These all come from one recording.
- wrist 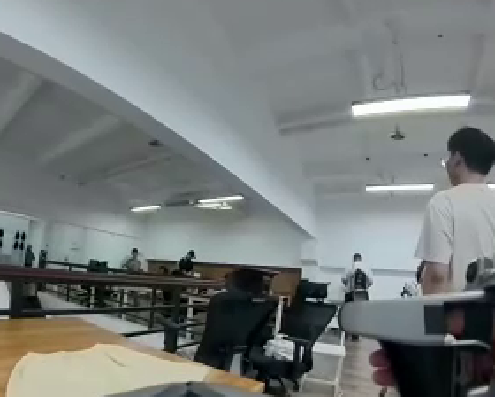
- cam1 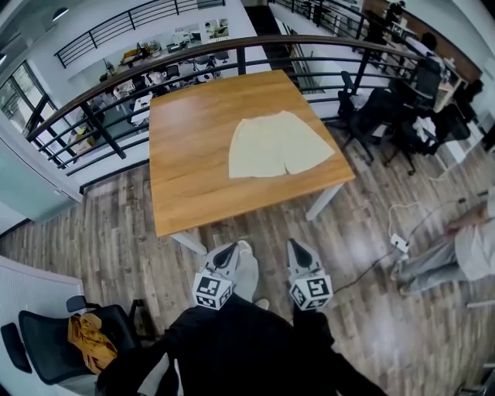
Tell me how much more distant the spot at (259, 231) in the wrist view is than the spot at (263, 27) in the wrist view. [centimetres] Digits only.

397

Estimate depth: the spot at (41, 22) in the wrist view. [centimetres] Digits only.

115

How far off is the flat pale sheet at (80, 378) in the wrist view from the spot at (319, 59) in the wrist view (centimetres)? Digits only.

385

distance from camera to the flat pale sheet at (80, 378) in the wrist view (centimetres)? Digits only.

44

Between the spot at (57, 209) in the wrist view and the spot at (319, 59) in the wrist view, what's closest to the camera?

spot at (319, 59) in the wrist view

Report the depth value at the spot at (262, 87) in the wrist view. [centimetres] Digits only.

390

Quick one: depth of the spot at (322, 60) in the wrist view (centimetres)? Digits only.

338

